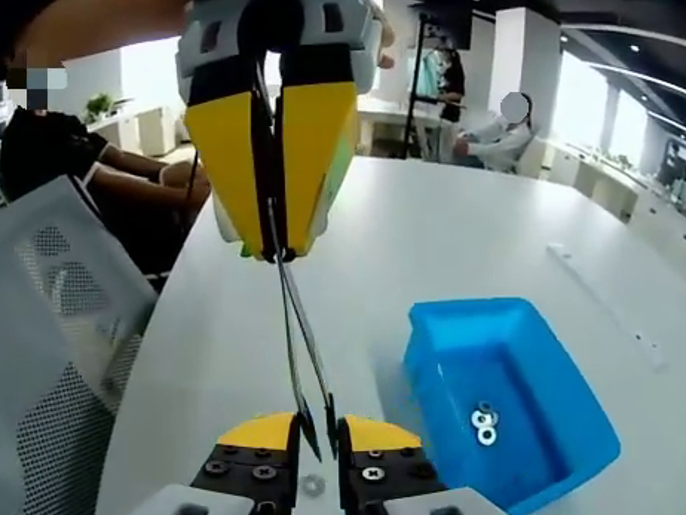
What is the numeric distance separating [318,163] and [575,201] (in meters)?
1.054

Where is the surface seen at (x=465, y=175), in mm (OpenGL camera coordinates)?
(326, 218, -772)

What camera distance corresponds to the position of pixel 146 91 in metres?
3.325

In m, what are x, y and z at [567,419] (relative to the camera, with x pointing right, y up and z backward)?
(0.176, -0.120, -0.171)

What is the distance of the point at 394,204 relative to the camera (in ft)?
1.768

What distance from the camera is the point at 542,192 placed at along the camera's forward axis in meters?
0.787

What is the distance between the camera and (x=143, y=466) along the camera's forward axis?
0.458 feet

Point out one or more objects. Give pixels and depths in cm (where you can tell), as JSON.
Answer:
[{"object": "mesh office chair", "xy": [36, 359]}, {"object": "thin metal tweezers", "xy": [308, 337]}, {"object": "container", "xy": [541, 402], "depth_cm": 20.3}]

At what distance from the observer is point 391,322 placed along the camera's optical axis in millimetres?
289

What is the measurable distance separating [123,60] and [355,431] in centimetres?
510.6

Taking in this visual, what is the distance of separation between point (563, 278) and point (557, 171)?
3.073 meters

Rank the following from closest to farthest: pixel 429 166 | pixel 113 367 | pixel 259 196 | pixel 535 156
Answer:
pixel 259 196
pixel 113 367
pixel 429 166
pixel 535 156

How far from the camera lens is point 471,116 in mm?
2348

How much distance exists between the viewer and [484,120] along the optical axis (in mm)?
2144

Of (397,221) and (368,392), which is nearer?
(368,392)

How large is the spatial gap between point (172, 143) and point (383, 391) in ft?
14.938

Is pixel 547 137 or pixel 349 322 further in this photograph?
pixel 547 137

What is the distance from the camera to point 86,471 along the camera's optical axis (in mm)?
130
